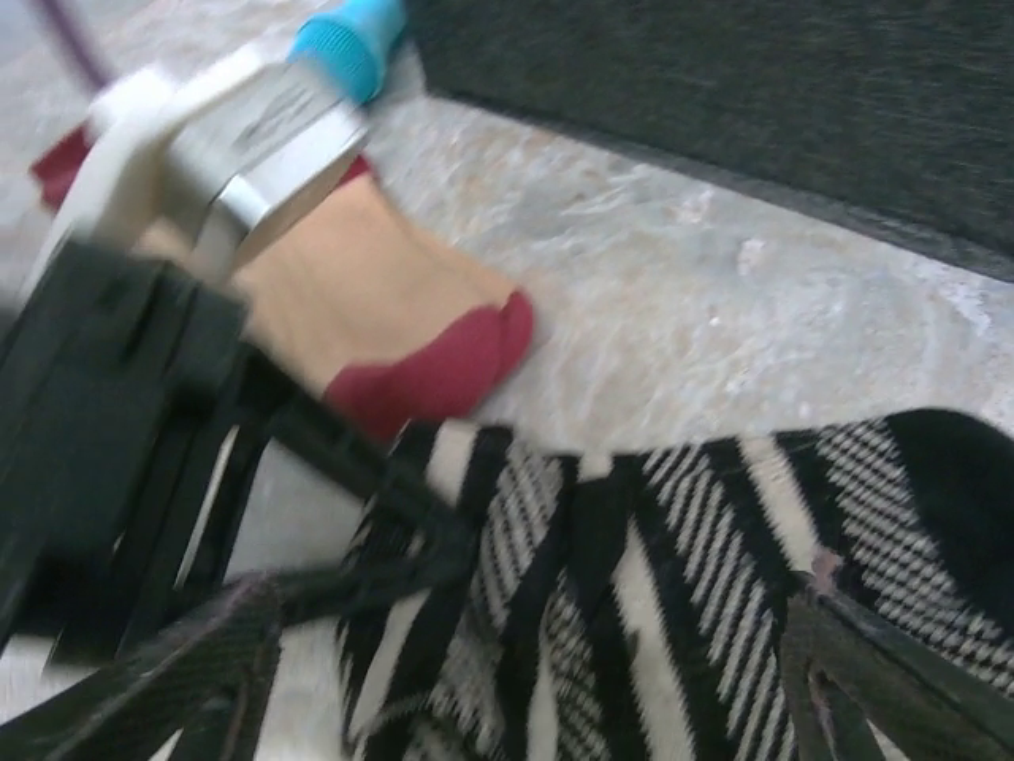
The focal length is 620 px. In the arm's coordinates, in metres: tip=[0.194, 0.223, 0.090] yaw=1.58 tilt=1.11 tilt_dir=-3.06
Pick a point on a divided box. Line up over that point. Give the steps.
Divided box: pixel (713, 97)
Spot straight below the gripper: (567, 695)
Gap right in the image ≈ 0.071 m
Gap up in the image ≈ 0.209 m
Image right, in the arm's axes = (cos(yaw), sin(yaw)) = (cos(1.58), sin(1.58)) = (-0.009, 1.000)
Image up, in the arm's axes = (-sin(yaw), cos(yaw)) = (-1.000, -0.009)
Move = gap right × image right + gap up × image up = 0.071 × (-0.009, 1.000) + 0.209 × (-1.000, -0.009) = (-0.210, 0.069) m
Target = tip + move = (0.194, 0.223) + (-0.210, 0.069) = (-0.016, 0.292) m
Length of the move = √((-0.210)² + 0.069²) = 0.221 m
Lined up before the move (within 0.02 m)? 0.221 ≥ 0.02, so no
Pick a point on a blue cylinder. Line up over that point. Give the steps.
Blue cylinder: pixel (352, 27)
Spot straight below the gripper: (567, 695)
Gap right in the image ≈ -0.096 m
Gap up in the image ≈ 0.314 m
Image right, in the arm's axes = (cos(yaw), sin(yaw)) = (cos(1.58), sin(1.58)) = (-0.009, 1.000)
Image up, in the arm's axes = (-sin(yaw), cos(yaw)) = (-1.000, -0.009)
Move = gap right × image right + gap up × image up = -0.096 × (-0.009, 1.000) + 0.314 × (-1.000, -0.009) = (-0.313, -0.099) m
Target = tip + move = (0.194, 0.223) + (-0.313, -0.099) = (-0.119, 0.124) m
Length of the move = √((-0.313)² + (-0.099)²) = 0.328 m
Lined up before the move (within 0.02 m)? 0.328 ≥ 0.02, so no
